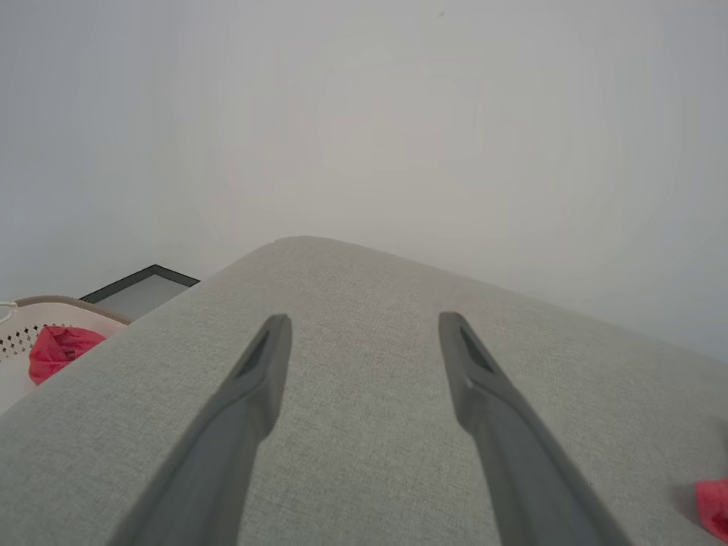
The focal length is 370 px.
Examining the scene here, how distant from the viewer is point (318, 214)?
757mm

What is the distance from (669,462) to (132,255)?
1.005m

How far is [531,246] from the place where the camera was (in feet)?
2.169

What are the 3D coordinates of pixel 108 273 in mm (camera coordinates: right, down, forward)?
(-575, 1, 833)

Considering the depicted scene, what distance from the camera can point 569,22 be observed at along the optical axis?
1.611ft

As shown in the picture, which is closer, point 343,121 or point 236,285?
point 236,285

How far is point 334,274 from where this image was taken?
434mm

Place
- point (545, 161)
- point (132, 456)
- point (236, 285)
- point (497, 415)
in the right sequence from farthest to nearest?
point (545, 161) → point (236, 285) → point (132, 456) → point (497, 415)

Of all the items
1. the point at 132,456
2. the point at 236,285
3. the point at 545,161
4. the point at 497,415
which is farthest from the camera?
the point at 545,161

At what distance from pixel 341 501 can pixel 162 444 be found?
0.119 metres

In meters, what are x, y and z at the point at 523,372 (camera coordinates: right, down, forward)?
(0.133, 0.083, 0.309)

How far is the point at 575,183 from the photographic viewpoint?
0.594 meters

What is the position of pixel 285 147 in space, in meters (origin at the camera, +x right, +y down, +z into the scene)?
(-0.152, -0.244, 0.714)

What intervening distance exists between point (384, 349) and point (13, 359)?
0.620 metres

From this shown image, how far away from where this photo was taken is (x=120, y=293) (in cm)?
88.7

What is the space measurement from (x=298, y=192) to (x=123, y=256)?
45.4cm

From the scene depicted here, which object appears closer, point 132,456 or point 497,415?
point 497,415

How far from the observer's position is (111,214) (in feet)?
2.593

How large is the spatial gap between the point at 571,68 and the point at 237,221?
0.686 meters

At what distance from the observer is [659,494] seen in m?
0.229

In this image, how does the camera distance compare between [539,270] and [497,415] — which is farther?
[539,270]

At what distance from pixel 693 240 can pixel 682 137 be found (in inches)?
6.67

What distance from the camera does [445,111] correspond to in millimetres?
602
